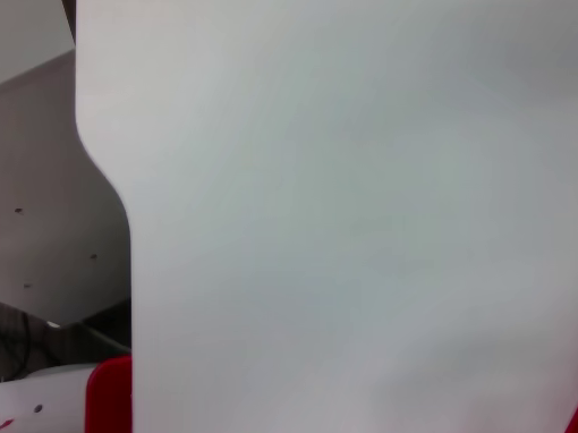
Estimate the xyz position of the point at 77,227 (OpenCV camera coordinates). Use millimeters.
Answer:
(-240, 12, 800)

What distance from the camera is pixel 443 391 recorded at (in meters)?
0.22

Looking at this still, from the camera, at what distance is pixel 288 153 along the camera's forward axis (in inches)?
10.46

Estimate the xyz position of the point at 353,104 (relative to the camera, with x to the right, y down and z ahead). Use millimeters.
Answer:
(25, -44, 265)

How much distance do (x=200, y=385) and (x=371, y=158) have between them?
102 millimetres

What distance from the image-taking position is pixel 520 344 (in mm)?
218

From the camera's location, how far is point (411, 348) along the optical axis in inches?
8.94

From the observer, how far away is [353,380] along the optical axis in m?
0.23

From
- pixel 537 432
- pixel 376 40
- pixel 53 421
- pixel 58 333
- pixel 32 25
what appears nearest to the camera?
pixel 537 432

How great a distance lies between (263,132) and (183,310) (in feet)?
0.25

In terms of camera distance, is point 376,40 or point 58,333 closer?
point 376,40

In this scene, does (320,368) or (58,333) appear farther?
(58,333)

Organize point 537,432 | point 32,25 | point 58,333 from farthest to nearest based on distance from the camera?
point 58,333, point 32,25, point 537,432

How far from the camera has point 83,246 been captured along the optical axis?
84.0 cm

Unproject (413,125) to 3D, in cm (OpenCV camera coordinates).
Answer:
(4.7, -3.4, 25.5)

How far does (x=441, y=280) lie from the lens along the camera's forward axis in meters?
0.23

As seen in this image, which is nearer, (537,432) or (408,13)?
(537,432)

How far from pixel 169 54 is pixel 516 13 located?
0.14 m

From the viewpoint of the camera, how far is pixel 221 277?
0.26 meters

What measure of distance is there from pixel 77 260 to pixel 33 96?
0.31 m

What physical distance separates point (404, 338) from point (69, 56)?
44.3 cm

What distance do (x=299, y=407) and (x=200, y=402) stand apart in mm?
36

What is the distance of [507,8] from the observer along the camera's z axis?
261mm
